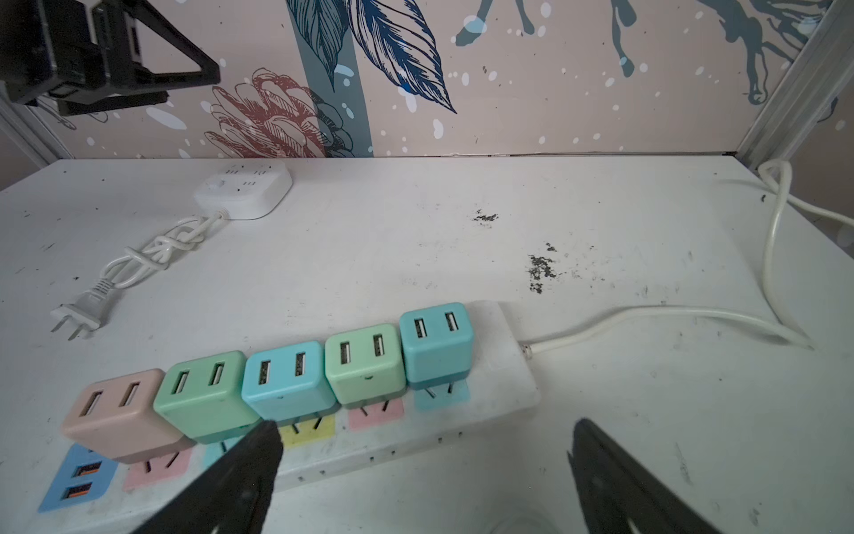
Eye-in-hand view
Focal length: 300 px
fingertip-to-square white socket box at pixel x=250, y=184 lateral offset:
8.6 inches left
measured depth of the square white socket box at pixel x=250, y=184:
15.0 inches
